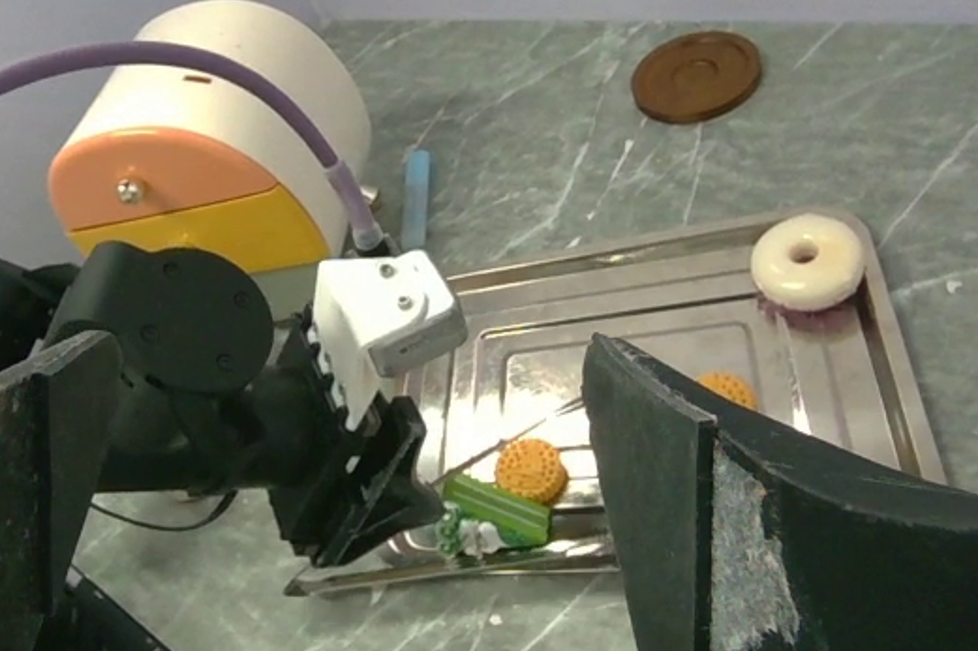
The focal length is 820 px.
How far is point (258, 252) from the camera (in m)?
0.658
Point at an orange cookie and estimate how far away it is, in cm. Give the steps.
Location: (528, 473)
Edge pixels: (498, 457), (568, 480)
Apparent span = √((568 - 498)² + (480 - 457)²) = 74 px
Real span ≈ 5.0 cm
Distance = focal length · real span / apparent span = 820 · 5.0 / 74 = 55.4 cm
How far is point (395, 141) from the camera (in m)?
0.872
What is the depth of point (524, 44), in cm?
87.7
